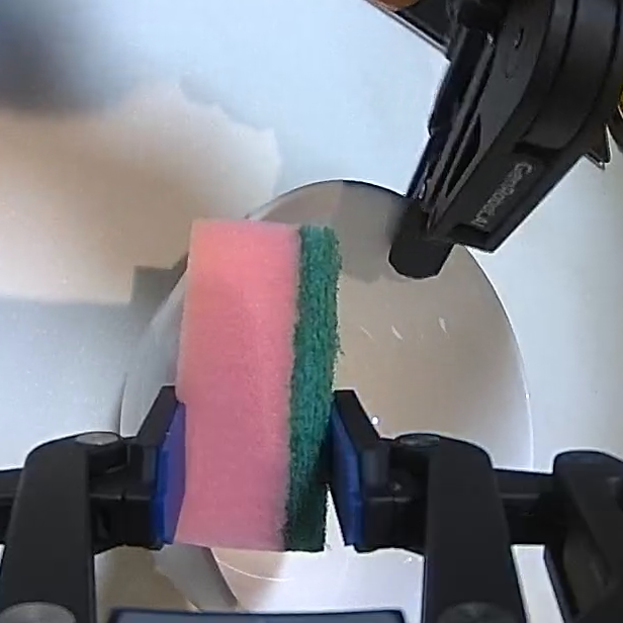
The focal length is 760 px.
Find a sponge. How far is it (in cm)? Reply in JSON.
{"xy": [259, 382], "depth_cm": 13.5}
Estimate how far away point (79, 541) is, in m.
0.072
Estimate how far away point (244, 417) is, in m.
0.132
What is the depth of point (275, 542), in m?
0.125
